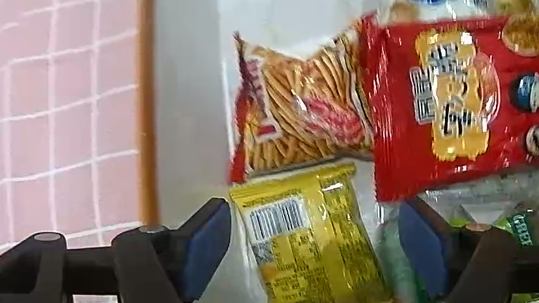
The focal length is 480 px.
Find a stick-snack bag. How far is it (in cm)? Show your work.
Pixel: (299, 107)
Edges: (233, 108), (365, 97)
Apparent size = sqrt((365 - 233)**2 + (108 - 97)**2) = 132 px
Real size ~ 7.2 cm
Depth = focal length * real size / apparent size = 480 * 7.2 / 132 = 26.2 cm
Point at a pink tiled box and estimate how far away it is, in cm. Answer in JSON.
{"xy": [53, 63], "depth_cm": 32.2}
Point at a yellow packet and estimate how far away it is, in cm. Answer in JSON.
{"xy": [312, 242], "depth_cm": 23.5}
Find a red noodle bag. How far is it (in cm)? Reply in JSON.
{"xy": [478, 107], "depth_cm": 22.0}
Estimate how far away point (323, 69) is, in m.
0.242
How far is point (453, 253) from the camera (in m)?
0.100
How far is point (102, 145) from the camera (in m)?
0.290
